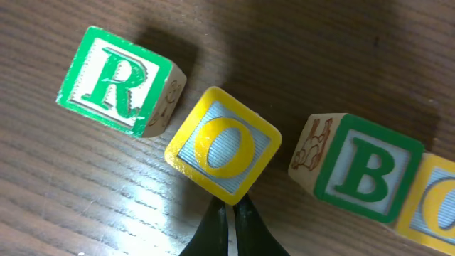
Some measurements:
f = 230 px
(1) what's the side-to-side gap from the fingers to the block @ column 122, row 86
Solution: left by 3.3 cm
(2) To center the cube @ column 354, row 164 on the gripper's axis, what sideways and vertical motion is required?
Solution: right by 4.3 cm, up by 2.8 cm
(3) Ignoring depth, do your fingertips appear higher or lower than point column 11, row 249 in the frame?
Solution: higher
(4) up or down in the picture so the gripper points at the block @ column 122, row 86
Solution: up
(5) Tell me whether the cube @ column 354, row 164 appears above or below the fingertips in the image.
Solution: above
